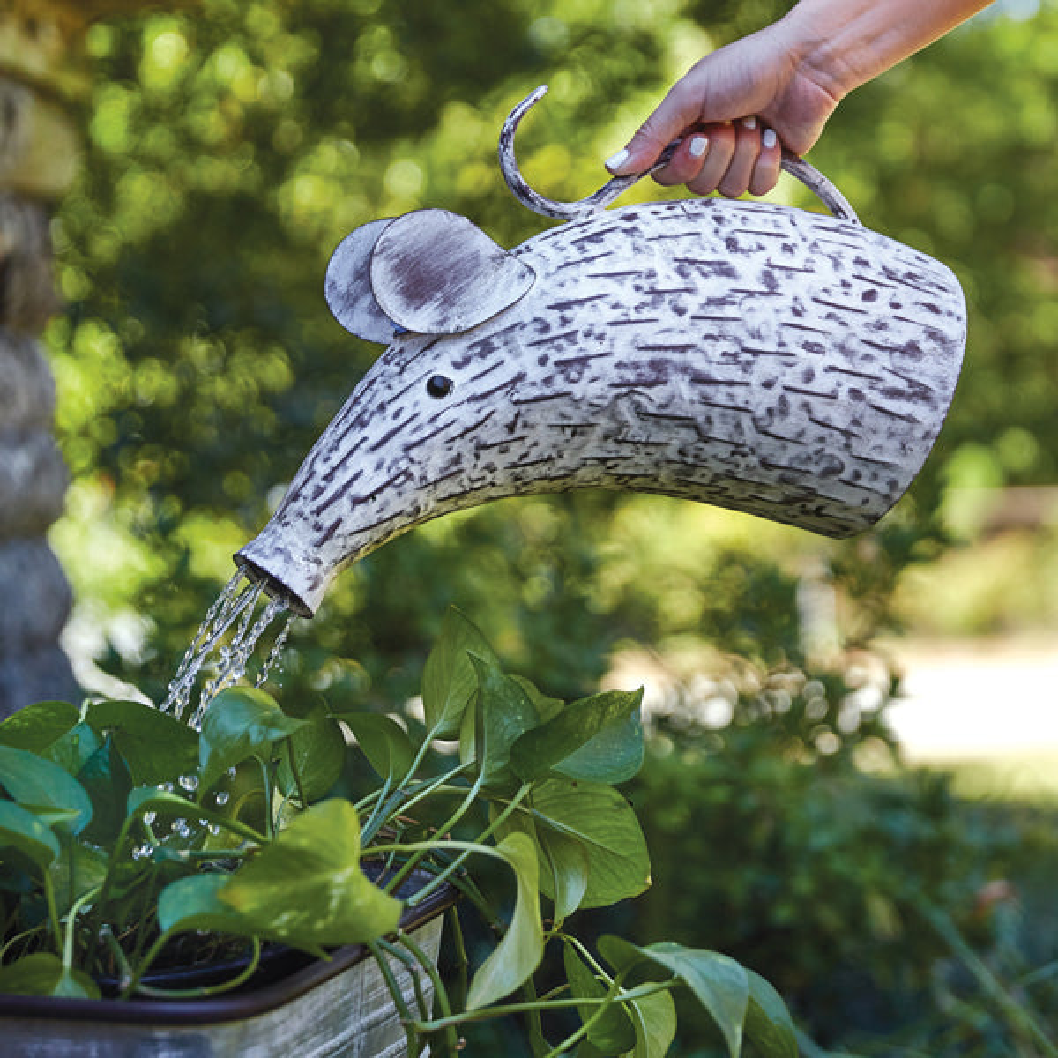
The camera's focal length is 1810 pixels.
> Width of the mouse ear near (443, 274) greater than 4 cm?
Yes.
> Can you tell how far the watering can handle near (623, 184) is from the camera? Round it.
101 cm.
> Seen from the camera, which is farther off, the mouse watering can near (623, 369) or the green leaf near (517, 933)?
The mouse watering can.
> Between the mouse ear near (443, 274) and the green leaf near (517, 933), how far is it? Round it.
33 cm.
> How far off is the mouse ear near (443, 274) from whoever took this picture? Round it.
89 cm.
